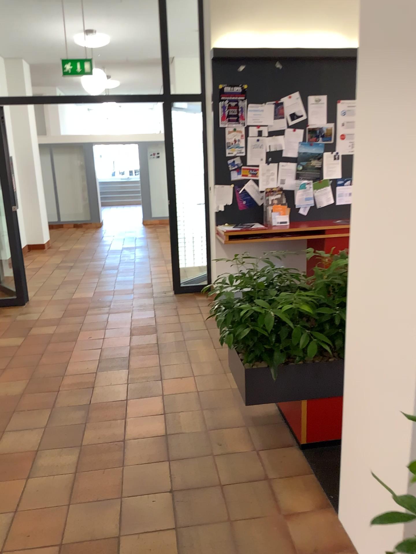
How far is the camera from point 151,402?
3.17 metres

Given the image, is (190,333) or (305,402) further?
(190,333)

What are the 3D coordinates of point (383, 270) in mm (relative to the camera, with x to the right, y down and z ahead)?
(594, -1, 1548)

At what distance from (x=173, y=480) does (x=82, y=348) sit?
2.02 m

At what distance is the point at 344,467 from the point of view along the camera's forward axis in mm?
1925

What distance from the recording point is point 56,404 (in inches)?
125

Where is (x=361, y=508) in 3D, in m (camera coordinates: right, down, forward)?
(0.63, 0.96, 1.86)

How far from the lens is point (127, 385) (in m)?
3.43

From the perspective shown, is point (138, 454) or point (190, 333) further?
point (190, 333)

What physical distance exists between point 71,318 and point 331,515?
3.49m

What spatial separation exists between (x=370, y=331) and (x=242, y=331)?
836 mm

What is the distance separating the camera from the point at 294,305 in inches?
92.5

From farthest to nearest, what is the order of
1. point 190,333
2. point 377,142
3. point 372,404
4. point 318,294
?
point 190,333
point 318,294
point 372,404
point 377,142

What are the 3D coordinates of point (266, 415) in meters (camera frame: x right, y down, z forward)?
(0.38, 0.94, 2.97)

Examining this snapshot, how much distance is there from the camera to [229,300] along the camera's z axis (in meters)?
2.52

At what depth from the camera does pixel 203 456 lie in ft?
8.42

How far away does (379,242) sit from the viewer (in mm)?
1561

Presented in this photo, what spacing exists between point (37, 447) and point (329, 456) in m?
1.67

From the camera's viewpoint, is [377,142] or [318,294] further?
[318,294]

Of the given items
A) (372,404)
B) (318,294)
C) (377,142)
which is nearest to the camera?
(377,142)

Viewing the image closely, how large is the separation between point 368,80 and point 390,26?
0.17 m

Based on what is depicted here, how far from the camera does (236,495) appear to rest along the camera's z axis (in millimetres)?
2262

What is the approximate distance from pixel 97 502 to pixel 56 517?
0.19 meters
